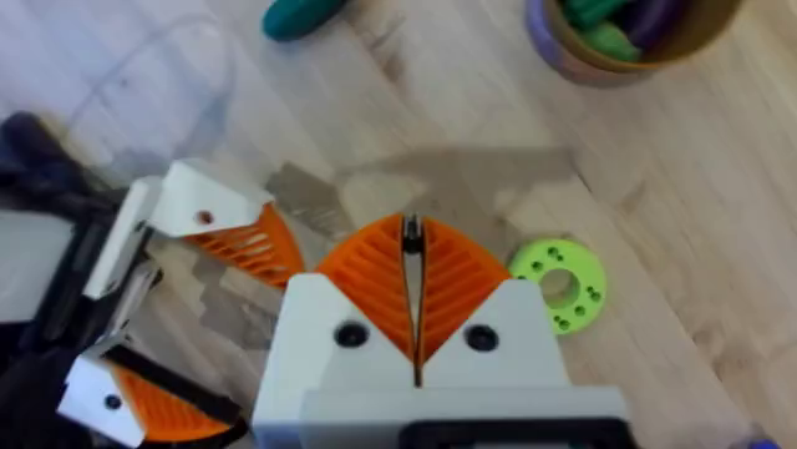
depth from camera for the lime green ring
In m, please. 0.417 m
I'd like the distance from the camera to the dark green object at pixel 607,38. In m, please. 0.382 m
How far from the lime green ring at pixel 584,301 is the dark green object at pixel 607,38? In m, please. 0.230 m
